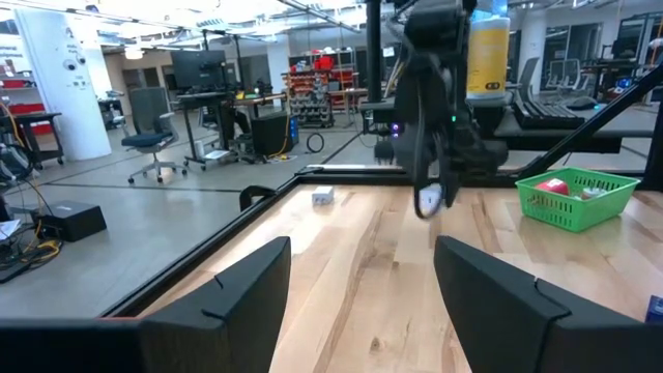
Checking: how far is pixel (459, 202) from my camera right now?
641 millimetres
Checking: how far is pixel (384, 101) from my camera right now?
1154 millimetres
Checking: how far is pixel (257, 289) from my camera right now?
72 millimetres
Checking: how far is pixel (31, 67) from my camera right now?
4407 millimetres
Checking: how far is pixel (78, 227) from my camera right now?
2691 millimetres
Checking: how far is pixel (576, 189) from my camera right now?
602 millimetres
